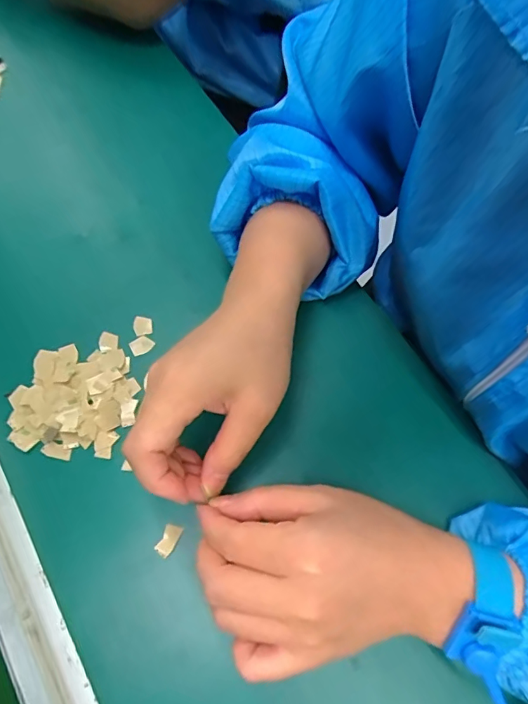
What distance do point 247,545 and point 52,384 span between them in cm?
19.8

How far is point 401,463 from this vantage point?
1.175 ft

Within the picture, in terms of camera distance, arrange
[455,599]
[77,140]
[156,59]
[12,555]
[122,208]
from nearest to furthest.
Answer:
[455,599]
[12,555]
[122,208]
[77,140]
[156,59]

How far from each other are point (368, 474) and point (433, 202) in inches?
7.81

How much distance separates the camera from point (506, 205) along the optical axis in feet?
0.81

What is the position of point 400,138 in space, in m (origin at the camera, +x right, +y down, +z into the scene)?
(0.094, -0.148, 0.326)

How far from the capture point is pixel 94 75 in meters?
0.48

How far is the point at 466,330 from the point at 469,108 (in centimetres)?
12.6

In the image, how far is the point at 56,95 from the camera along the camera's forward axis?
0.46 meters

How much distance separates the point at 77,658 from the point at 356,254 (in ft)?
1.05

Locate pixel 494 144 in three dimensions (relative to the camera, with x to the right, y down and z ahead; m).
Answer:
(0.121, -0.109, 0.248)

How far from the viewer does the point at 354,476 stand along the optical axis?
35.9cm

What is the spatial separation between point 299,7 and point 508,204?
0.45m

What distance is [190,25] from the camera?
22.02 inches

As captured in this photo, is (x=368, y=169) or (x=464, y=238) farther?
(x=368, y=169)

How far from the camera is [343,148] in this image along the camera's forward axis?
336 mm

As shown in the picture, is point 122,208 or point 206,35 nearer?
point 122,208

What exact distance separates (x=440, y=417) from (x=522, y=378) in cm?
11.9

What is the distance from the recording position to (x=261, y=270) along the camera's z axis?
0.32 m

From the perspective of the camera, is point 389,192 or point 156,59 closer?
point 389,192

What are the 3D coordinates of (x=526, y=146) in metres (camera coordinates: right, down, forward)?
(0.126, -0.099, 0.228)

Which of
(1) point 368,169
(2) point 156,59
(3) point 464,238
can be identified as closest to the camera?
(3) point 464,238

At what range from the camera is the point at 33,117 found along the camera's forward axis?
450 millimetres
